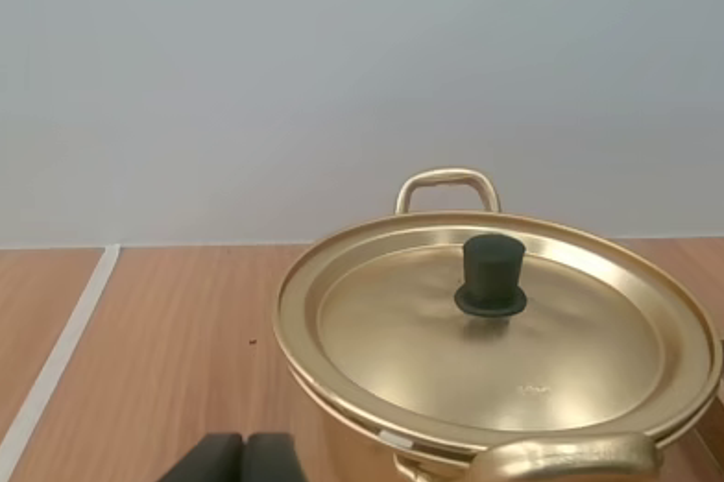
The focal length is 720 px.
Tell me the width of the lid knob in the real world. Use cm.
2.1 centimeters
